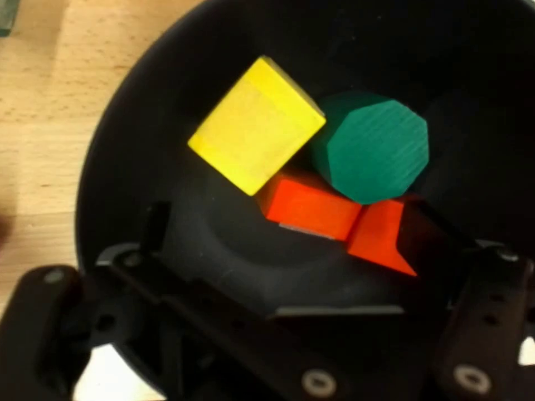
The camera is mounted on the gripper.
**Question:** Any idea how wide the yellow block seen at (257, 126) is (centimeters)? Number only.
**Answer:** 4.1

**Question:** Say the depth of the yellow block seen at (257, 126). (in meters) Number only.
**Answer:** 0.144

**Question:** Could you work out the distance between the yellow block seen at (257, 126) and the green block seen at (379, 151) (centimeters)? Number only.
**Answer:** 4.6

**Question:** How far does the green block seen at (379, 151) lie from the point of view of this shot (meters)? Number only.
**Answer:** 0.150

